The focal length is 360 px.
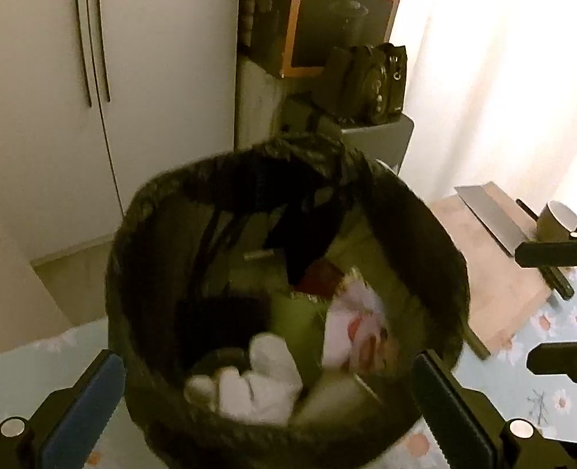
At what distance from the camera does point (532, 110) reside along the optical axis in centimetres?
76.5

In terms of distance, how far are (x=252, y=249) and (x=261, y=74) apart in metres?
0.953

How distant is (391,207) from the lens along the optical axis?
285 millimetres

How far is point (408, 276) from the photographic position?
0.926 ft

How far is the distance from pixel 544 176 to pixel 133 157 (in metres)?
1.338

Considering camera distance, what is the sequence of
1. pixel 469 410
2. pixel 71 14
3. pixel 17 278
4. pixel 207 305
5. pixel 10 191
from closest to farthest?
pixel 469 410, pixel 207 305, pixel 17 278, pixel 71 14, pixel 10 191

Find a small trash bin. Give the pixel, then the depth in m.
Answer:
(290, 445), 0.132 m

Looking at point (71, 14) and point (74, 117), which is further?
point (74, 117)

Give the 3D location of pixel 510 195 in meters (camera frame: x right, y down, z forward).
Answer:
(0.665, -0.124, 0.916)

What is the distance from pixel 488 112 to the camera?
896 millimetres

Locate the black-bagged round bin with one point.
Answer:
(284, 306)

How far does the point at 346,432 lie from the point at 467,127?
3.548 ft

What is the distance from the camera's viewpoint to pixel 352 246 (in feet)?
1.091

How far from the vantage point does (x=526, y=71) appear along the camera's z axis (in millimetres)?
732

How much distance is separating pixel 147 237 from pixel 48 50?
0.968m

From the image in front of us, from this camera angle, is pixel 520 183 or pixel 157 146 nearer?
pixel 520 183

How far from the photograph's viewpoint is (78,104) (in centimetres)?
94.7

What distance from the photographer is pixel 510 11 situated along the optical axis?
2.257ft

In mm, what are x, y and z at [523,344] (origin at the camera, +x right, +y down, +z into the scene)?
(332, 147, 403)
